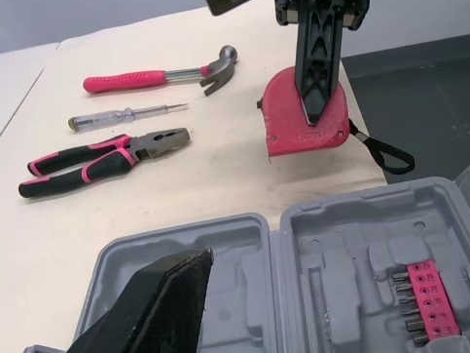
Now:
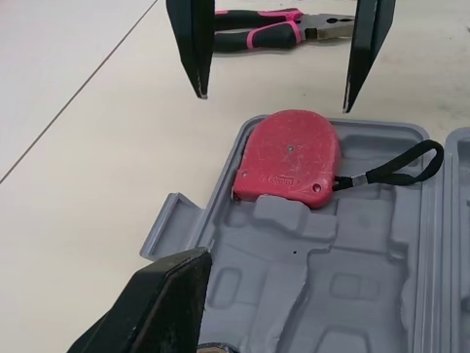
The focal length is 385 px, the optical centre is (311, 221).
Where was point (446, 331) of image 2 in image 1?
out of view
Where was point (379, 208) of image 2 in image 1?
[236, 297]
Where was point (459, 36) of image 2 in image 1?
hidden
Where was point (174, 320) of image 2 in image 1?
on the gripper
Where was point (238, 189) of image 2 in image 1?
hidden
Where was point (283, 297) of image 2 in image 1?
out of view
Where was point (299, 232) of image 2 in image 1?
hidden
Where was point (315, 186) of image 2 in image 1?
hidden
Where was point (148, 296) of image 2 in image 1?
on the gripper
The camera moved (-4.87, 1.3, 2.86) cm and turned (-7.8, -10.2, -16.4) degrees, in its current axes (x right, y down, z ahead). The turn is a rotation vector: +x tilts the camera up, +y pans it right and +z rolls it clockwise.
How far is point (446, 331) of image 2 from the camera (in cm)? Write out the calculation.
Match in image 1: out of view, so can't triangulate
Depth: about 16.5 cm
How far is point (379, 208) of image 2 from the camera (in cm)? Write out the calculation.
Match in image 1: (236, 297)
Lens distortion: small
With the camera's turn undone = (236, 297) rotated by (7.8, 10.2, 16.4) degrees = (295, 229)
Parallax in x = 295 - 379 = -84 px
Pixels from centre = 295 - 311 = -16 px
Depth = (focal length * move right - pixels from centre * move ahead) / parallax = (385 * (-4.87) - (-16) * 2.86) / (-84) = (-1874.95 - (-45.76)) / (-84) = -1829.19 / (-84) = 21.8 cm
